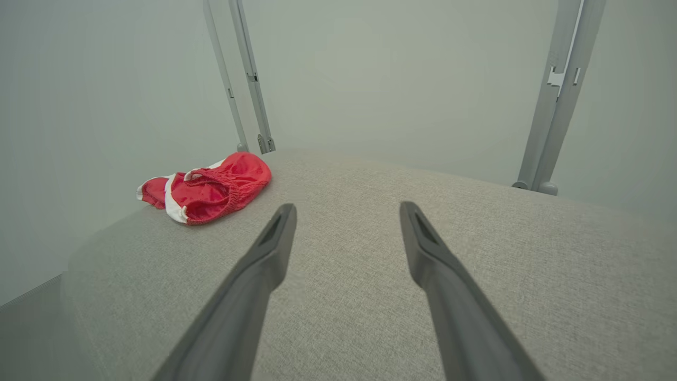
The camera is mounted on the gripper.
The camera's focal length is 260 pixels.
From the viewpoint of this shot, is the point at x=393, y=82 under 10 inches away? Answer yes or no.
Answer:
no
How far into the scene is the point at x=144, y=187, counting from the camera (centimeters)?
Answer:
Roughly 47.3 centimeters.
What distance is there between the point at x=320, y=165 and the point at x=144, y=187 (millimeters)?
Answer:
The distance is about 328 millimeters.
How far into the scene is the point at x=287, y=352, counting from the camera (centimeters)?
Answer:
Its depth is about 21.2 centimeters.
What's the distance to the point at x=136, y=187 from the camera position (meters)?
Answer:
About 0.851 meters from the camera.
